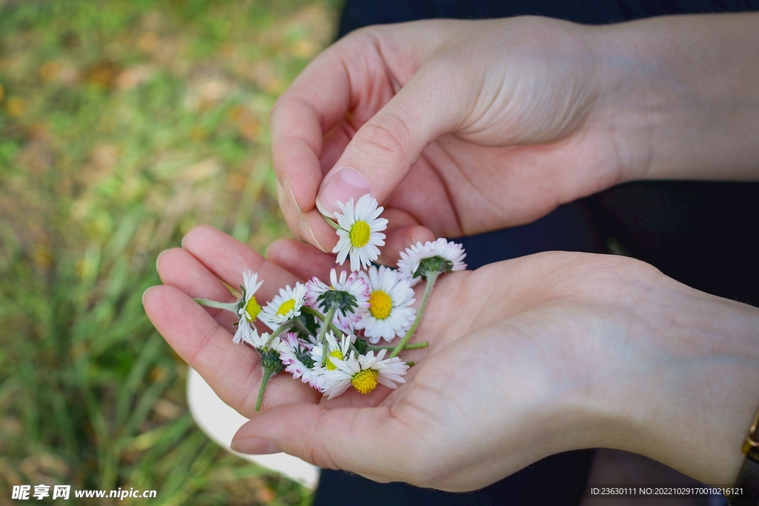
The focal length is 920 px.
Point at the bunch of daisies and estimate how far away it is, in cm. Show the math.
Position in the image: (344, 310)
Edge pixels: (262, 362), (460, 244)
Apparent span = sqrt((460 - 262)^2 + (362 - 244)^2) = 230 px
True span: about 7.5 cm
Depth = focal length * true span / apparent span = 920 * 7.5 / 230 = 30.0 cm
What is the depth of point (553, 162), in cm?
35.4
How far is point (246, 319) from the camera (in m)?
0.294
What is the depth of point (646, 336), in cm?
26.4
